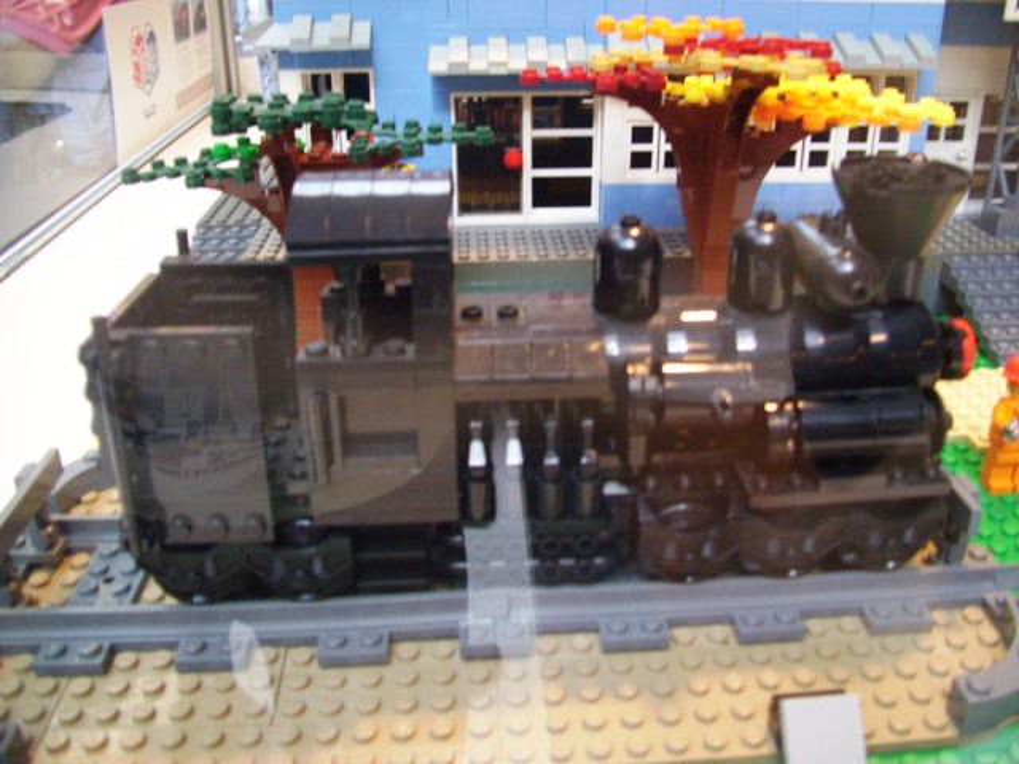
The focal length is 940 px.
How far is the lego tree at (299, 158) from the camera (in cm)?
33.5
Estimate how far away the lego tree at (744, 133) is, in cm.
33.8
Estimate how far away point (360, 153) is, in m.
0.285
